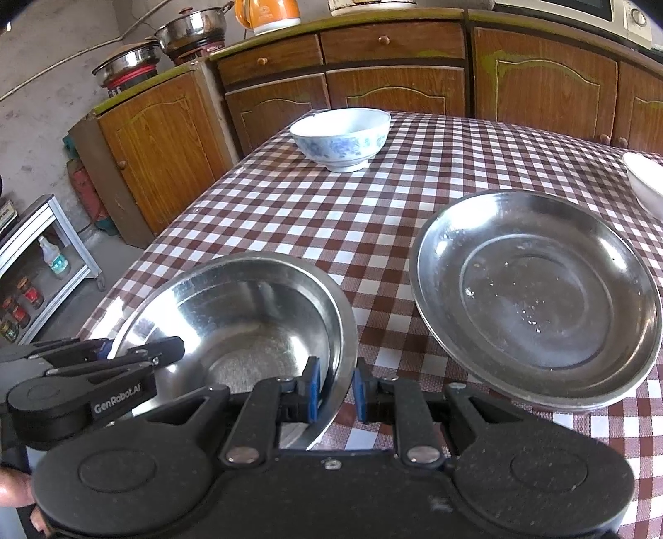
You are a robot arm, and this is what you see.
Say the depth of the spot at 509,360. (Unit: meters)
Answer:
0.173
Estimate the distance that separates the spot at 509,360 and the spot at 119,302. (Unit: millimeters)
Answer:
352
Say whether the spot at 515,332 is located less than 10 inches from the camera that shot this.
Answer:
yep
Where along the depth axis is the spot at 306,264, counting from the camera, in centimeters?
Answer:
18.3
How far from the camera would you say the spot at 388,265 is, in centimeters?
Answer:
25.8
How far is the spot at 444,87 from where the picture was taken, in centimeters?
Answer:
59.7
